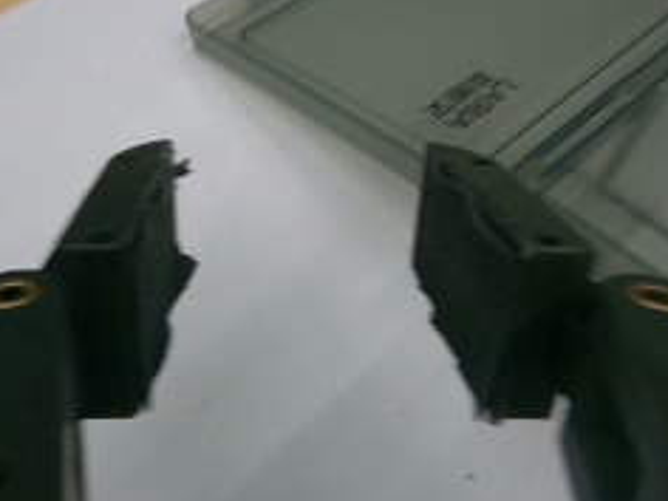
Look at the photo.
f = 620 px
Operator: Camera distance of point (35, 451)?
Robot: 5.3 cm
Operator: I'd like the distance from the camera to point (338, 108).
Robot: 19.3 cm
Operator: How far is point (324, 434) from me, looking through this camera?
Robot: 15.1 cm
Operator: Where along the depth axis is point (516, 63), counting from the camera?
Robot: 21.7 cm
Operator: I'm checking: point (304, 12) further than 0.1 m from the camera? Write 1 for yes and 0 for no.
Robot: 1
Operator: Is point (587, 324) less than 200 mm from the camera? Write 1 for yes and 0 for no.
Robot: 1
